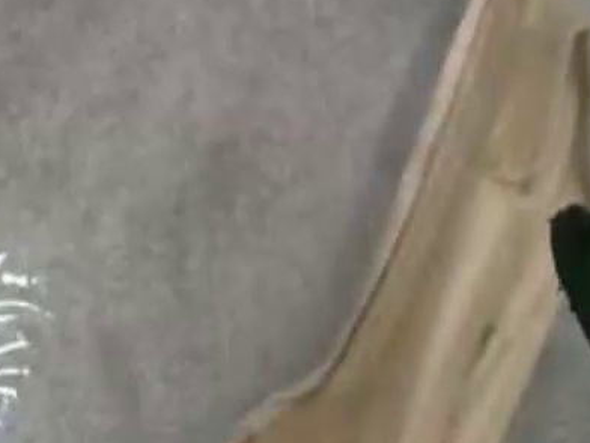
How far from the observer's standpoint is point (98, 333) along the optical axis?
11.63 inches

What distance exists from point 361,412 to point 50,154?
16.6cm

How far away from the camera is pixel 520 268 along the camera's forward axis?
0.26m

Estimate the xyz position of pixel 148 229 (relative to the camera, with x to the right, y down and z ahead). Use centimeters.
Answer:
(-6.2, 0.3, 30.3)

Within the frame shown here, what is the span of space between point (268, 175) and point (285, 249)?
0.03 metres

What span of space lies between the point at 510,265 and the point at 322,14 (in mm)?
116

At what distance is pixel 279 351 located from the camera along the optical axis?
0.28 metres

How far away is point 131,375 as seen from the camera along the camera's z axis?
0.29 metres

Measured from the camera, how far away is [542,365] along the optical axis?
27.2cm

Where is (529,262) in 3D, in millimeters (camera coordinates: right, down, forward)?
(76, 10, 256)

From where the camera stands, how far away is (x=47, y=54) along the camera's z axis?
0.33 m

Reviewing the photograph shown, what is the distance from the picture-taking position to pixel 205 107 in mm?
313

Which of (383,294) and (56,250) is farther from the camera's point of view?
(56,250)

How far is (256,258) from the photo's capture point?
0.29 m

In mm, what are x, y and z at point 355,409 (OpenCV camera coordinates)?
(19, 46, 244)

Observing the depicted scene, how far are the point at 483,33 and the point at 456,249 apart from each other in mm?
56

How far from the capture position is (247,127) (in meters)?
0.31

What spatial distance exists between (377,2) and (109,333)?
0.15 m

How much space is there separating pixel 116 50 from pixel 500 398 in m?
0.19
